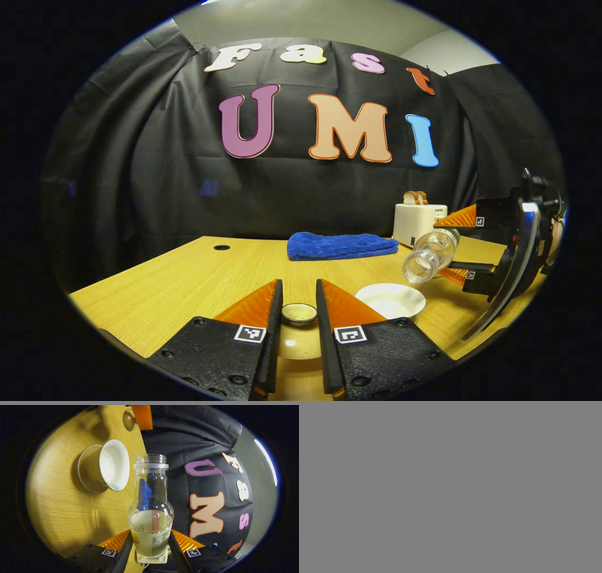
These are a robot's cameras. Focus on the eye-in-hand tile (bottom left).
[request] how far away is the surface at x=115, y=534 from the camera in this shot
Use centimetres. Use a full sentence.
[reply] The surface at x=115, y=534 has a depth from the camera of 19 centimetres.
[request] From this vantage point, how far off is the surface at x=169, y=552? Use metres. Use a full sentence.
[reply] Measured from the camera, the surface at x=169, y=552 is 0.31 metres away.
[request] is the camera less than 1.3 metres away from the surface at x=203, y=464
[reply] Yes.
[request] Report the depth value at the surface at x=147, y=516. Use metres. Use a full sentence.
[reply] Along the camera's viewing axis, the surface at x=147, y=516 is 0.08 metres out.
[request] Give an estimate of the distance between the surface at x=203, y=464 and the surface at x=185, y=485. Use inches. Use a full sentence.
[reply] Measured point to point, the surface at x=203, y=464 and the surface at x=185, y=485 are 12 inches apart.
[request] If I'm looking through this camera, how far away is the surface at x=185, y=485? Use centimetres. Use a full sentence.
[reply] The estimated depth of the surface at x=185, y=485 from the camera is 59 centimetres.
